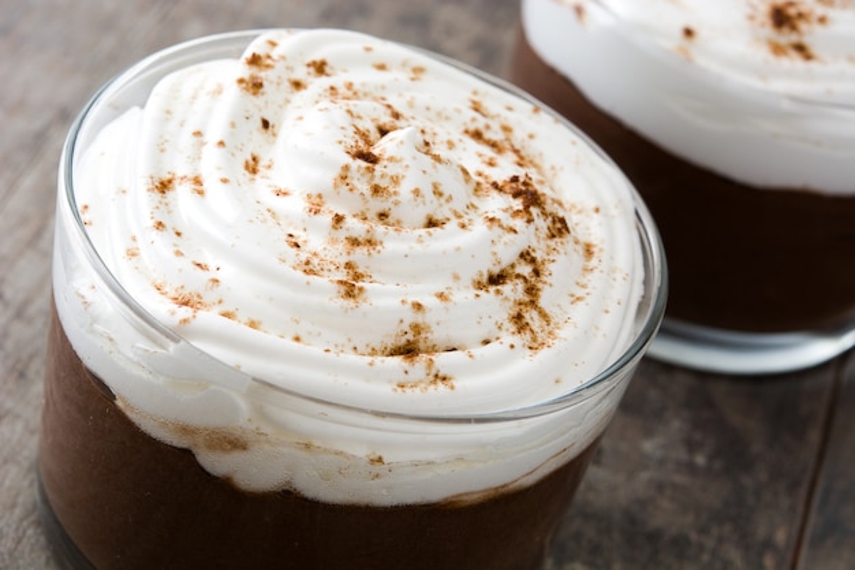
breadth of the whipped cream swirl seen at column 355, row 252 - 0.074 meters
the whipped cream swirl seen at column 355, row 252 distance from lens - 0.251 meters
